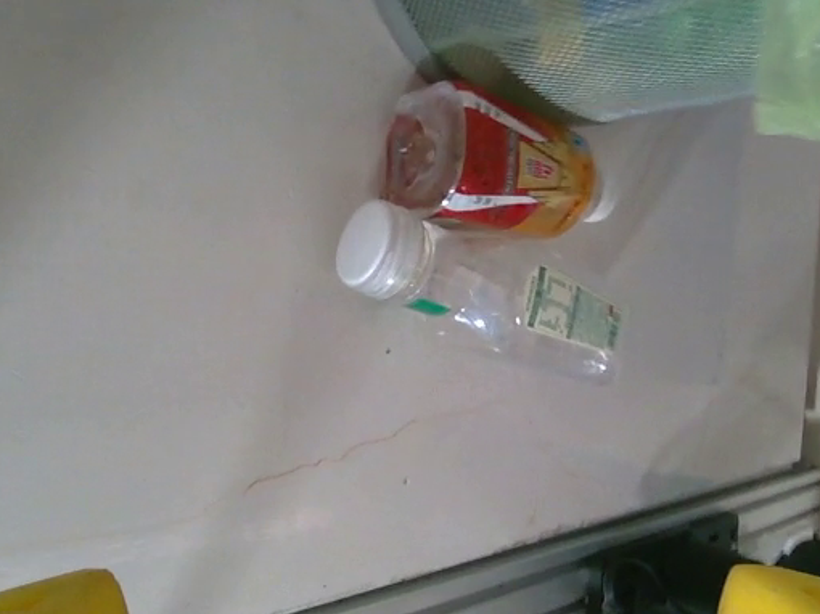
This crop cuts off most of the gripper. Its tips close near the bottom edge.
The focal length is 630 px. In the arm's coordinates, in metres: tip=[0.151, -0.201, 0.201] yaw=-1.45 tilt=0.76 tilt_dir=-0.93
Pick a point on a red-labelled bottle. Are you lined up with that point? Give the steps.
Red-labelled bottle: at (491, 155)
Spot straight below the gripper: (106, 426)
Offset right in the picture ≈ 0.143 m
Offset up in the picture ≈ 0.107 m
Picture right, in the arm's axes = (cos(yaw), sin(yaw)) = (cos(-1.45), sin(-1.45)) = (0.121, -0.993)
Picture up, in the arm's axes = (-sin(yaw), cos(yaw)) = (0.993, 0.121)
Move = offset right × picture right + offset up × picture up = 0.143 × (0.121, -0.993) + 0.107 × (0.993, 0.121) = (0.124, -0.129) m
Target = tip + move = (0.151, -0.201) + (0.124, -0.129) = (0.275, -0.330) m
Distance to move = √(0.124² + (-0.129)²) = 0.179 m
Lined up (within 0.02 m)? 0.179 ≥ 0.02, so no
